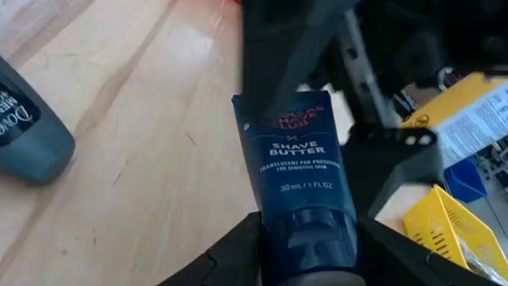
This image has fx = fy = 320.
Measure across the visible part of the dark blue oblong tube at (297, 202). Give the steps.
Real span ≈ 2.6 cm
Endpoints: (260, 208), (350, 194)
Apparent span = sqrt((350 - 260)^2 + (208 - 194)^2) = 91 px
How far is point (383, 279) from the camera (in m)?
0.079
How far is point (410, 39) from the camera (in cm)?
14.6
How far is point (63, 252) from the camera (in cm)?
14.3
